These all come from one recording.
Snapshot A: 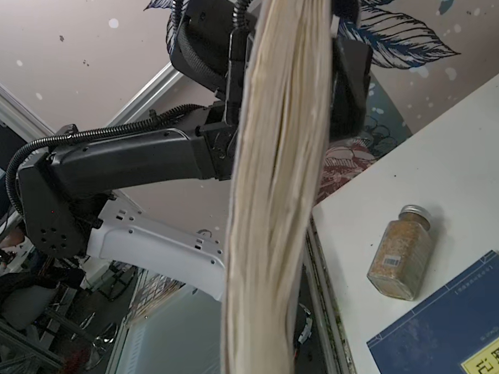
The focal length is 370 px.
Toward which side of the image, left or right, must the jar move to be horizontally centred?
Left.
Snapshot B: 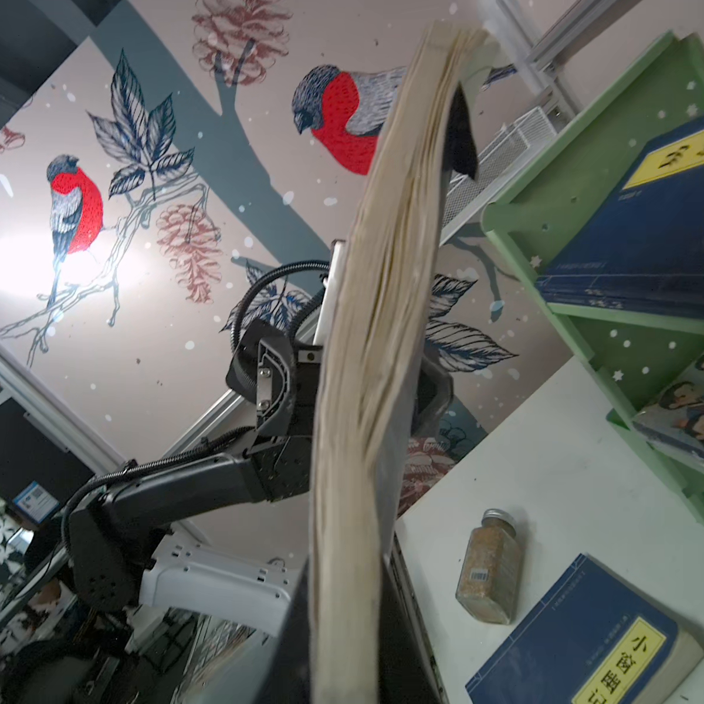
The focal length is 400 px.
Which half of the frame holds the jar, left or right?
Right.
